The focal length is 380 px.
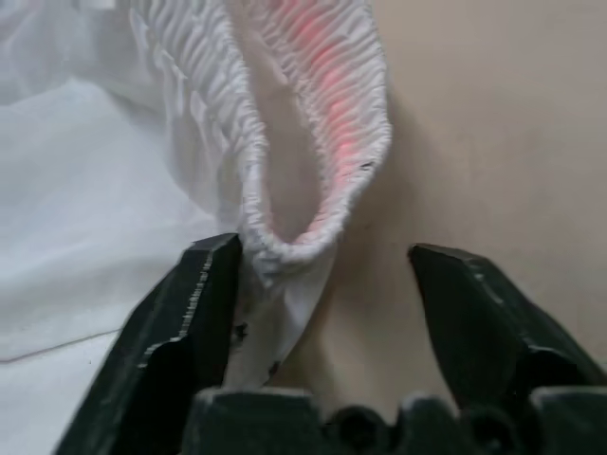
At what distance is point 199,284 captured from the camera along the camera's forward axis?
0.222 feet

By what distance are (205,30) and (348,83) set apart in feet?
0.12

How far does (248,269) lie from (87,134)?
0.12m

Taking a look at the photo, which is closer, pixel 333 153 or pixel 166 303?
pixel 166 303

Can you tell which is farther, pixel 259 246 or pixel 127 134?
pixel 127 134

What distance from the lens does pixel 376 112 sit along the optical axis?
93mm

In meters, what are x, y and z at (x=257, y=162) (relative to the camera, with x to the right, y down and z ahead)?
(-0.009, -0.014, 0.083)

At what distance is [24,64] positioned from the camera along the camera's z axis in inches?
6.76

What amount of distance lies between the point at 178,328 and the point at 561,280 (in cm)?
10.2

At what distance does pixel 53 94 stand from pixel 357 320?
0.17 meters

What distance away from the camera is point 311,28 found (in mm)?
102

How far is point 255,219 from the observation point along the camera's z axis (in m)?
0.08

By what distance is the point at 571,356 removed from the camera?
0.197 feet

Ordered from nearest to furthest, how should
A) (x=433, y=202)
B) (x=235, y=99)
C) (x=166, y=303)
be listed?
1. (x=166, y=303)
2. (x=235, y=99)
3. (x=433, y=202)

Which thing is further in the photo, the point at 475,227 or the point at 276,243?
the point at 475,227

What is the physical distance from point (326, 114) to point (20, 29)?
0.16m

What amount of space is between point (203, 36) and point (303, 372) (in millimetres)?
93

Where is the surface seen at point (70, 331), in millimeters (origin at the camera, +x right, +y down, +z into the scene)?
(-72, 33, 118)

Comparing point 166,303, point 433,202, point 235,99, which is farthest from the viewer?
point 433,202

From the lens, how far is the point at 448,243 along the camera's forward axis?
11.6 cm

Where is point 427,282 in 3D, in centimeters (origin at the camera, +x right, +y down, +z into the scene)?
(3.1, 1.4, 9.2)

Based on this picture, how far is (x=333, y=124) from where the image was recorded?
0.10 metres

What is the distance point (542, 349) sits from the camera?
6.0 cm
